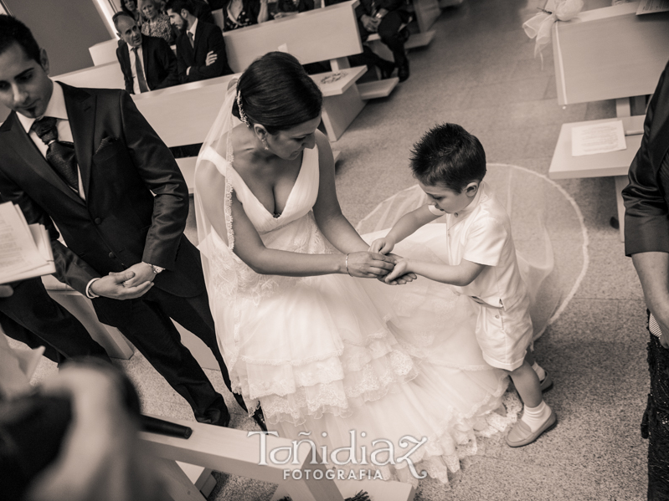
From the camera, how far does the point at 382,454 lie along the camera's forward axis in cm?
173

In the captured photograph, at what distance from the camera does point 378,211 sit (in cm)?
321

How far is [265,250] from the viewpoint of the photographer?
62.5 inches

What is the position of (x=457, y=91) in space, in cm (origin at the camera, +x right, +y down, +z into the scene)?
(112, -145, 463)

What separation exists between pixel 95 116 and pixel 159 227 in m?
0.39

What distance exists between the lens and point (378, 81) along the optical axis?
17.5ft

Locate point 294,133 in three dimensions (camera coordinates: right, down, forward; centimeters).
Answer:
(-11, -32, 138)

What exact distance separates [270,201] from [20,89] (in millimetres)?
772

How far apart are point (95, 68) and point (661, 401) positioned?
21.3ft

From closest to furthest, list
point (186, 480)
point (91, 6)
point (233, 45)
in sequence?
point (186, 480), point (233, 45), point (91, 6)

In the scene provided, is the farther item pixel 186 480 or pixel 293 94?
pixel 186 480

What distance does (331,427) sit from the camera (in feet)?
5.70

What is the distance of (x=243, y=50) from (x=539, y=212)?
375cm

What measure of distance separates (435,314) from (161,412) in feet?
4.73

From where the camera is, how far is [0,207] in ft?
2.39

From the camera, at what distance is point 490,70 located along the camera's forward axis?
482 centimetres

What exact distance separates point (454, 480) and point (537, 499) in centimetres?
26

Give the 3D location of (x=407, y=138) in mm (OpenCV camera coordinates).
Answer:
(591, -910, 4136)

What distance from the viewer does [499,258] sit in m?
1.45

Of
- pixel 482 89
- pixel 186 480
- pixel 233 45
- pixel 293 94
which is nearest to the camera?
pixel 293 94

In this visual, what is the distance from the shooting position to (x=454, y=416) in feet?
5.69

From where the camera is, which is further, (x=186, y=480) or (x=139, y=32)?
(x=139, y=32)
